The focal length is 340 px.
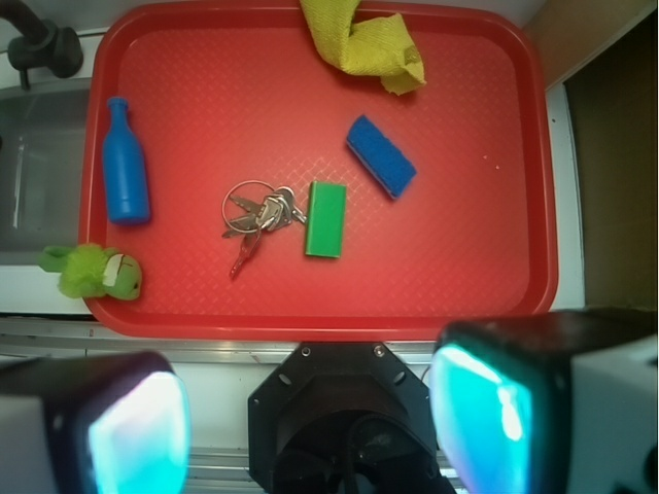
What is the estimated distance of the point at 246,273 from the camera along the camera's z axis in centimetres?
30.2

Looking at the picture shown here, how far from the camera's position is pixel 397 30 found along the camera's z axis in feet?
0.96

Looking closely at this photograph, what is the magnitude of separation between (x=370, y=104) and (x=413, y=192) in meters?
0.09

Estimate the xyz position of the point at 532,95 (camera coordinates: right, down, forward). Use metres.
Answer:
(0.213, -0.152, 0.312)

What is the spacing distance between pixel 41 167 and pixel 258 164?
0.702 feet

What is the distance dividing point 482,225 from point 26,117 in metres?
0.46

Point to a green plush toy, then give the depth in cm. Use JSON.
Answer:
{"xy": [94, 274], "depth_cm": 26.3}

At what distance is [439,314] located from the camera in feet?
1.00

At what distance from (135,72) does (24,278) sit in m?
0.23

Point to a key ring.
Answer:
[256, 215]

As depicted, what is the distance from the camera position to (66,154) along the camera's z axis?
0.31 metres

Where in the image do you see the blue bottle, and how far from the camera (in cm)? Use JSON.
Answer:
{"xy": [125, 174], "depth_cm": 28.4}

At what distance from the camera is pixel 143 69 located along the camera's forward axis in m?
0.32

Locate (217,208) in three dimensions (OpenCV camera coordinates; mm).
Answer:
(-86, -39, 305)

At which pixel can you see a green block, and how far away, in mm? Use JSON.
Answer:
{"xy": [326, 217], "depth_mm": 296}

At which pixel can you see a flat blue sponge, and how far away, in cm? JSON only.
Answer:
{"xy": [381, 155], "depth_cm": 29.7}

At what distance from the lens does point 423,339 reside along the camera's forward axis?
291 millimetres

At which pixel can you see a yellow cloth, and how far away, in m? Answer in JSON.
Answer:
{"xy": [367, 44], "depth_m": 0.295}

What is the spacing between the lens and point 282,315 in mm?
300

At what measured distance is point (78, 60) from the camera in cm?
31.2
